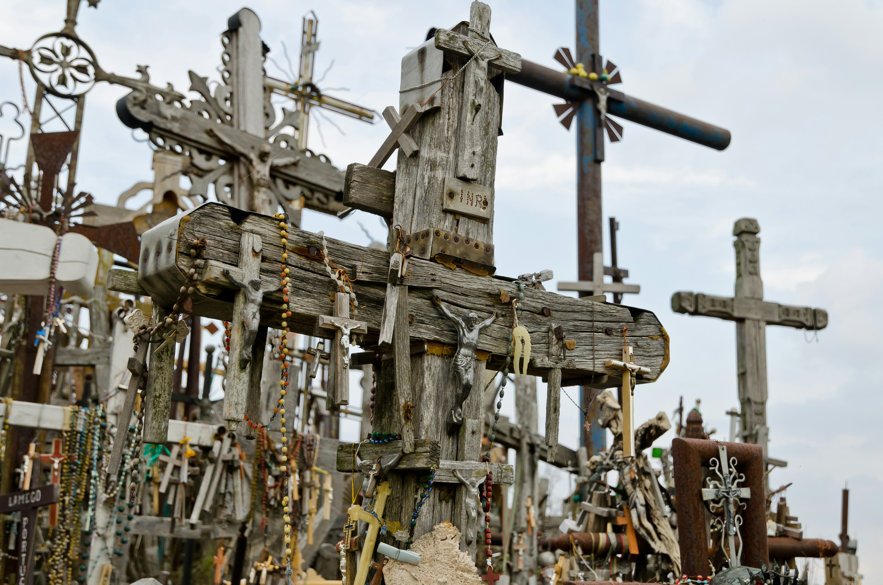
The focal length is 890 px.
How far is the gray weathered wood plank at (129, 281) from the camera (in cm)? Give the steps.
Endpoints: (106, 288), (146, 292)
True span ≈ 17.2 cm
Span in pixels = √((146 - 106)² + (292 - 288)²) = 40 px
Distance from the camera = focal length · true span / span in pixels = 890 · 17.2 / 40 = 382.7 cm
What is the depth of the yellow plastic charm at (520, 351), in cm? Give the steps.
Endpoints: (521, 325), (523, 374)
True span ≈ 23.5 cm
Span in pixels = √((523 - 521)² + (374 - 325)²) = 49 px
Distance from the camera = focal length · true span / span in pixels = 890 · 23.5 / 49 = 426.8 cm
